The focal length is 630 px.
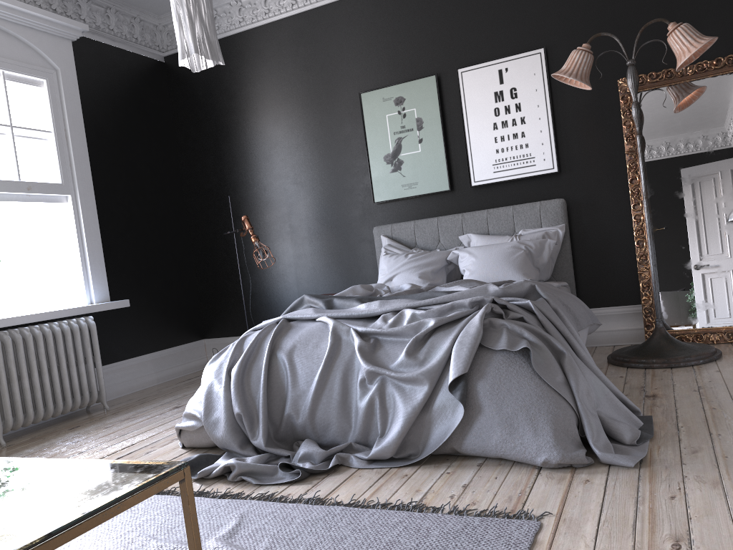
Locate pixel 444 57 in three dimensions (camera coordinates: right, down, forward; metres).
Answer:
(0.71, -2.10, 5.80)

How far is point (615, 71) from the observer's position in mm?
5226

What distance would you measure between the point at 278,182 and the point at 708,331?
422cm

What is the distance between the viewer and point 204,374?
3795 millimetres

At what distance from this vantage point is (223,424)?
11.2 feet

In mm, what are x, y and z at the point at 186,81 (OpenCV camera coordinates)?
(-1987, -2269, 7003)

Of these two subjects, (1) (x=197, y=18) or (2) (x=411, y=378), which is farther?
(2) (x=411, y=378)

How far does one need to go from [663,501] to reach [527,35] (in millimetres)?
4353

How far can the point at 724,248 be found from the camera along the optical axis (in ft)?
16.0

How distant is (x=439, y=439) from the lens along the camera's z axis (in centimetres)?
302

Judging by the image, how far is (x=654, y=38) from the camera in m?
5.08

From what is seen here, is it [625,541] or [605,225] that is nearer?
[625,541]

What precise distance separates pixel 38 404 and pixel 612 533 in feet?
14.2

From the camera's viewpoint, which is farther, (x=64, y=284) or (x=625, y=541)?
(x=64, y=284)

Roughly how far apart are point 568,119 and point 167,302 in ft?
14.4

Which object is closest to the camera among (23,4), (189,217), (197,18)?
(197,18)

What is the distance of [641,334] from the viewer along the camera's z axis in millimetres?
5299

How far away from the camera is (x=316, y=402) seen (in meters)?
3.35

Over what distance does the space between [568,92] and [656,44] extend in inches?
29.2

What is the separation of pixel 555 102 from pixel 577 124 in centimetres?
27

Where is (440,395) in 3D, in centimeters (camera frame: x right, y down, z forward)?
(36, 52, 305)

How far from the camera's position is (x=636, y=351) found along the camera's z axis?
4.64 m

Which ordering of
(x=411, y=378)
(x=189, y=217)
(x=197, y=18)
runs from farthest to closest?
(x=189, y=217) > (x=411, y=378) > (x=197, y=18)
